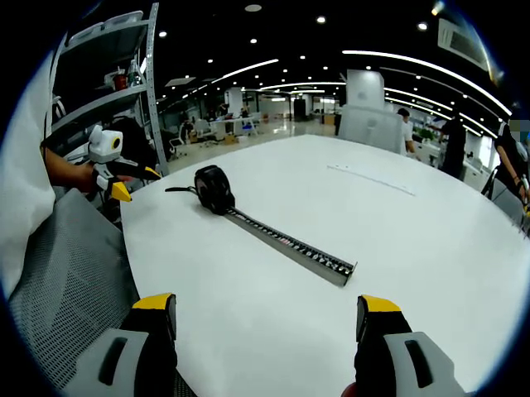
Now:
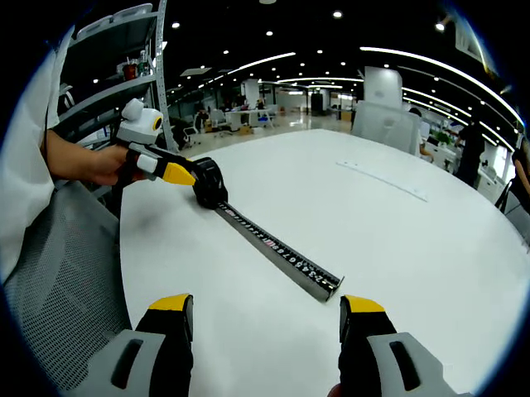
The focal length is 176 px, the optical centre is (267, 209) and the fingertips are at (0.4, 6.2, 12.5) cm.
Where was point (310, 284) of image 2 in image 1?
[328, 272]
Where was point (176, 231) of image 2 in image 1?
[186, 236]
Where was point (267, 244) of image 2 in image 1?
[283, 242]
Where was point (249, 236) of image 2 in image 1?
[263, 237]
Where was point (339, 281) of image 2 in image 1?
[353, 267]
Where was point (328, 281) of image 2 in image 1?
[344, 267]
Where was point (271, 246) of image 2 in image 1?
[286, 244]
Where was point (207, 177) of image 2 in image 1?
[215, 184]
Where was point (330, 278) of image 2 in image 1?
[345, 265]
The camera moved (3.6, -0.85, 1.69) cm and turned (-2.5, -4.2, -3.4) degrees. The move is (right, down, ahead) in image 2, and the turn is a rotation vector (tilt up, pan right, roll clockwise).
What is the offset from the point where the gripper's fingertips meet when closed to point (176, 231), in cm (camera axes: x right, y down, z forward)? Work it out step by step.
Match in image 1: (186, 236)
Lens distortion: too large to triangulate
Depth by eye ≈ 26.4 cm
Right of the camera ≈ -15.2 cm
Down from the camera ≈ 3.6 cm
From the fingertips = (right, down, depth) - fingertips = (-15.2, 3.6, 26.4) - (0.4, 6.2, 12.5) = (-15.6, -2.6, 13.9) cm
Would the fingertips close on that exact spot? no
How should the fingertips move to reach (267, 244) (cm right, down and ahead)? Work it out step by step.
Match in image 1: (283, 242)
Lens distortion: small
Corrected for the turn = (283, 242) rotated by (2.5, 4.2, 3.4) degrees = (294, 236)
Parallax in x = 294 - 267 = 27 px
Pixels from centre = 294 - 267 = 27 px
Depth = (focal length * move right - pixels from centre * move ahead) / parallax = (176 * 3.6 - 27 * 1.69) / 27 = (633.6 - 45.63) / 27 = 587.97 / 27 = 21.8 cm
Right of the camera = (x - centre x) * depth / focal length = (267 - 267) * 21.8 / 176 = 0.0 cm
Down from the camera = (y - centre y) * depth / focal length = (244 - 209) * 21.8 / 176 = 4.3 cm
From the fingertips = (right, down, depth) - fingertips = (0.0, 4.3, 21.8) - (0.4, 6.2, 12.5) = (-0.4, -1.9, 9.3) cm
Would the fingertips close on that exact spot? no
